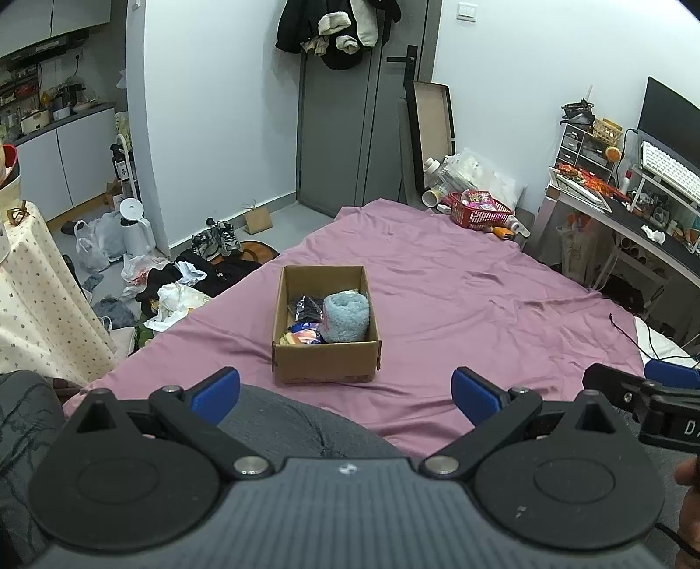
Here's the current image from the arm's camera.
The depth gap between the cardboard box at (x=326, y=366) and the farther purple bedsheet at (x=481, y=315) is 6 inches.
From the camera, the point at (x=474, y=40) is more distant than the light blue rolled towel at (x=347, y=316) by 18 inches.
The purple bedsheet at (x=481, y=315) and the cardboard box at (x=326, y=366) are 14 inches apart.
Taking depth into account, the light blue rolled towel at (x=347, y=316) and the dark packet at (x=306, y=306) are 4 inches apart.
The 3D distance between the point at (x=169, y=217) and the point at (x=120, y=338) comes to 26 inches.
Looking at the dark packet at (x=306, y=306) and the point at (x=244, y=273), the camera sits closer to the dark packet at (x=306, y=306).
